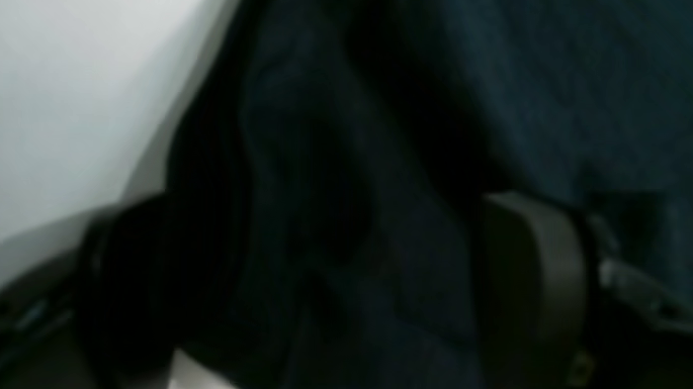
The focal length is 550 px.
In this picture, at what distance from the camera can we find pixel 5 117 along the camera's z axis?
101mm

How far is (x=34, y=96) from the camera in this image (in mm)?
104

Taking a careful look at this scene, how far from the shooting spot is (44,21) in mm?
107

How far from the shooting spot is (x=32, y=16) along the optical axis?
4.18 inches

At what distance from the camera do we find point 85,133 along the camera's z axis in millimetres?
106
